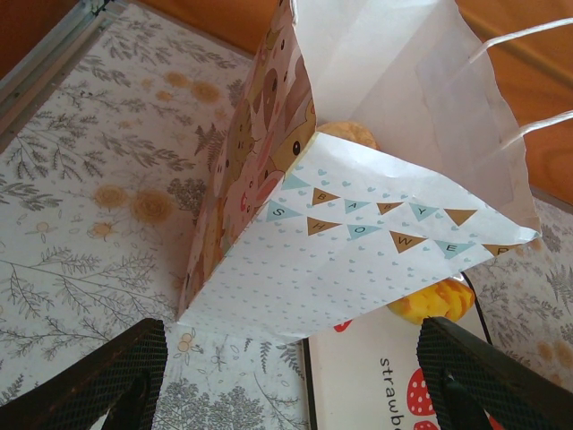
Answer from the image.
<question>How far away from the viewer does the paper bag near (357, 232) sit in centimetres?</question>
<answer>17.0 centimetres</answer>
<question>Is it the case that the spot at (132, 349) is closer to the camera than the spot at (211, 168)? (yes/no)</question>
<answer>yes</answer>
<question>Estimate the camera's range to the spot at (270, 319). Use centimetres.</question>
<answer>27.9 centimetres</answer>
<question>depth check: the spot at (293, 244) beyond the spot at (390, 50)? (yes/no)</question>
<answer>no</answer>
